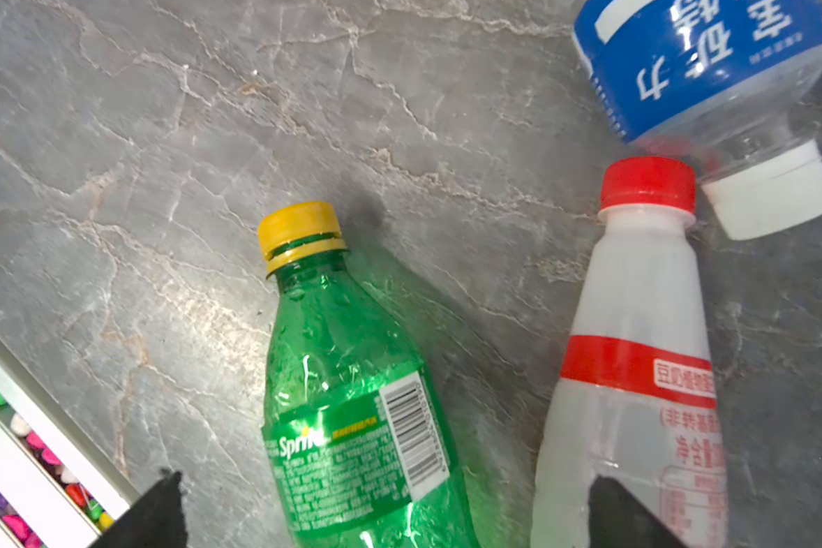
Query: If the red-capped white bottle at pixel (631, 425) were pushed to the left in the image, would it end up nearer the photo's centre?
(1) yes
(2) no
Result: 1
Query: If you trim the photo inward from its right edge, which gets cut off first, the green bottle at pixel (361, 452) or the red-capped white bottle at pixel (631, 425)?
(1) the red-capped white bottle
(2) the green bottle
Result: 1
